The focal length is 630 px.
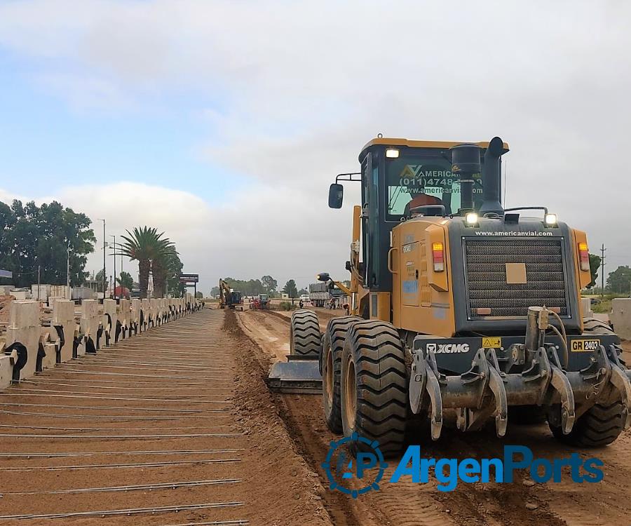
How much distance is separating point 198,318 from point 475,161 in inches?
1523

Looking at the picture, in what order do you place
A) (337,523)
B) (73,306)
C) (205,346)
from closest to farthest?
(337,523), (73,306), (205,346)

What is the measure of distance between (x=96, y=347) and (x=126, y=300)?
6.14m

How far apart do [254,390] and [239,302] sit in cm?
6197

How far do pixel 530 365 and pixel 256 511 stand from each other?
268 centimetres

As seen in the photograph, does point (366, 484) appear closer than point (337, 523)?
No

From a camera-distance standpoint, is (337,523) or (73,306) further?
(73,306)

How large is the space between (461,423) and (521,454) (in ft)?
3.40

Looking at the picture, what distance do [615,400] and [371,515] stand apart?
2569mm

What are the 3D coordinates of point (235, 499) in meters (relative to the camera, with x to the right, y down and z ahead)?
(-0.68, 2.00, 5.34)

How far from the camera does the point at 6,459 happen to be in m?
6.61

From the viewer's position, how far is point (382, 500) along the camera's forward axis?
5.11m

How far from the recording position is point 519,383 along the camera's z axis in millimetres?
5477

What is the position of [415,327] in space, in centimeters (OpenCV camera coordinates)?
(109, 70, 687)

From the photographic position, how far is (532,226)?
6.33 metres

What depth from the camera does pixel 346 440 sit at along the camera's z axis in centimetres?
661

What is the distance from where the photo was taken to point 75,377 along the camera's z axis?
11.9 metres

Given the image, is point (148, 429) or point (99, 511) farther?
point (148, 429)

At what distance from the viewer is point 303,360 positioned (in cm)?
1115

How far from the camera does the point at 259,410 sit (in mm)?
8734

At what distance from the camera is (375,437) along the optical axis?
604 cm

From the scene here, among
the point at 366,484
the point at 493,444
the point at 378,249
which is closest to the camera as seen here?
the point at 366,484

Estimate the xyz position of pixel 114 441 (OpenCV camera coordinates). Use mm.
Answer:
(-2346, 2084, 7387)
